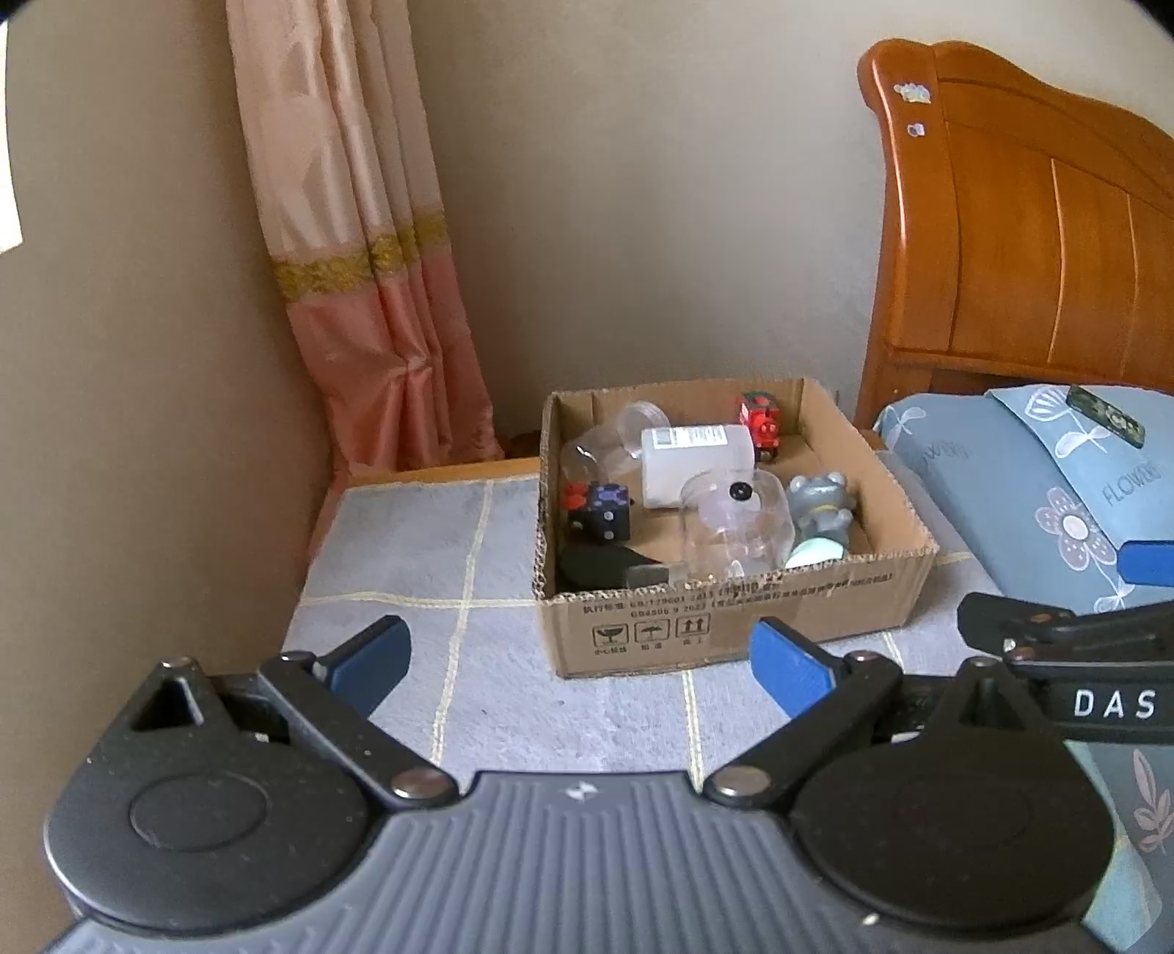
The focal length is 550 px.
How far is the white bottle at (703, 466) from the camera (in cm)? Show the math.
Real size: about 8.5 cm
Edge pixels: (640, 468), (753, 465)
Size in the image = sqrt((753 - 640)^2 + (468 - 465)^2) = 113 px
Distance from the camera = focal length * real size / size in the image = 550 * 8.5 / 113 = 41.4 cm
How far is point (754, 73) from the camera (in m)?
0.665
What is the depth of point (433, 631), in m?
0.376
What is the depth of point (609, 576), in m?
0.376
